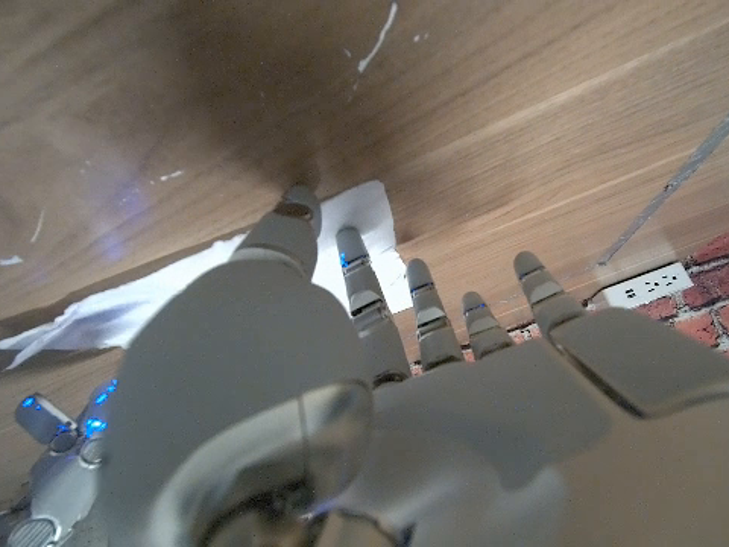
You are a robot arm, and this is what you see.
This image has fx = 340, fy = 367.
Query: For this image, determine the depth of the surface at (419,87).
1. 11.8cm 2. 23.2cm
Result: 1
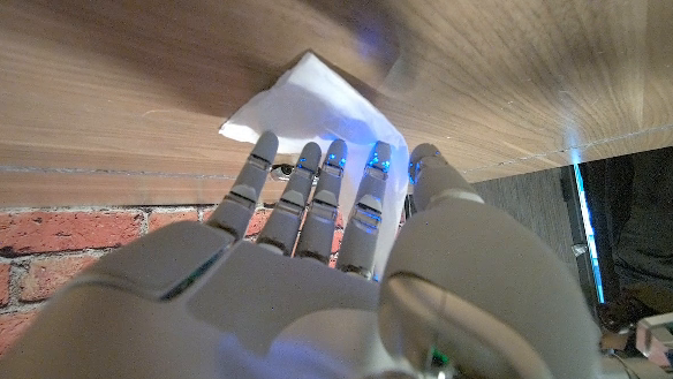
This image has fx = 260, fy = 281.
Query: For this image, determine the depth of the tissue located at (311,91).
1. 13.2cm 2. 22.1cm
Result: 1
